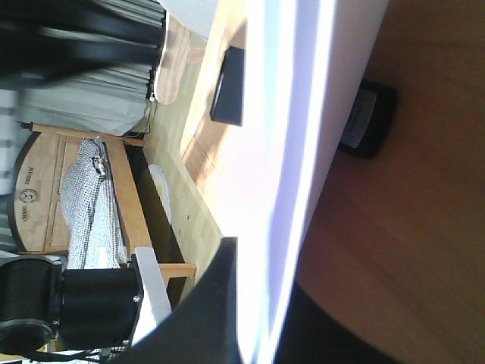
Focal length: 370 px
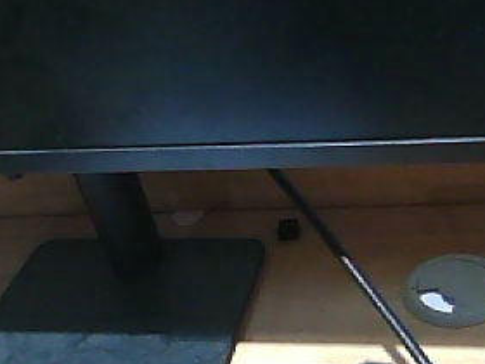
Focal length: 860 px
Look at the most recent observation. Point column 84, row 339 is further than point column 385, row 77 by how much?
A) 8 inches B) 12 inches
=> A
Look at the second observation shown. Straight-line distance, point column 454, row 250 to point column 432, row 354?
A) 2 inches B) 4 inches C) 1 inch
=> B
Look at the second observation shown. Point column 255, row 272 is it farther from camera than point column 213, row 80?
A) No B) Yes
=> B
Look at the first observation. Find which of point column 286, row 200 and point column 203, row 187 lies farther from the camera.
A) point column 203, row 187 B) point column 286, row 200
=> A
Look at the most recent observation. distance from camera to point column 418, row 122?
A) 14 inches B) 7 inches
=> A
